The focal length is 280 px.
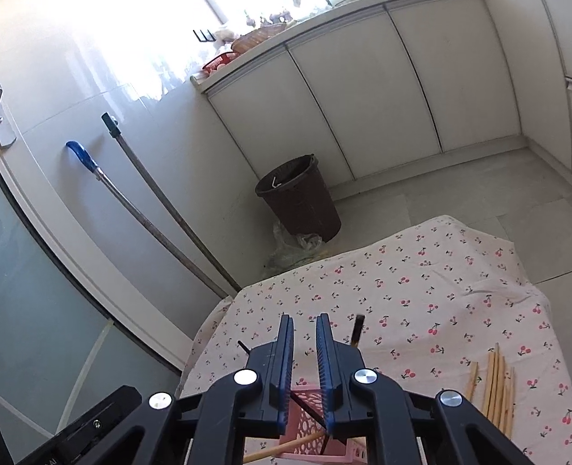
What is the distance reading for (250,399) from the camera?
0.07m

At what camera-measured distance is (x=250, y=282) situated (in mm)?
978

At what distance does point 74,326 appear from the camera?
35.2 centimetres

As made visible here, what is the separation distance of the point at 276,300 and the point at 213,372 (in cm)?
18.4

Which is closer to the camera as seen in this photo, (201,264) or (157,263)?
(157,263)

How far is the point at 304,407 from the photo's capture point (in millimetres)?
231

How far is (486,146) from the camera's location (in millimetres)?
891

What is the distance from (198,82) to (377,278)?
3.462 feet

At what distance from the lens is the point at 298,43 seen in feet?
2.78

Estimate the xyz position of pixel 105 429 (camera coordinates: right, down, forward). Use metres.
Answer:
(-0.107, 0.108, 0.101)

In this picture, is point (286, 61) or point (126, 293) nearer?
point (126, 293)

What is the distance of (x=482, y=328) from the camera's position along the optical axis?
263 millimetres

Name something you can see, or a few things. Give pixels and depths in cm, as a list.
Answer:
- basket (304, 433): 21.9 cm

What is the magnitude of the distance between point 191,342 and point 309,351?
310 mm

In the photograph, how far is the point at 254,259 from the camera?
1.05m

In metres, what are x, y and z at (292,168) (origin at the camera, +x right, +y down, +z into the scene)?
(0.023, -0.264, 1.115)

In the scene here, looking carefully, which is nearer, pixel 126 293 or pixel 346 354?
pixel 346 354

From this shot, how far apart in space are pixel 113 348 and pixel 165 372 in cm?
13.2
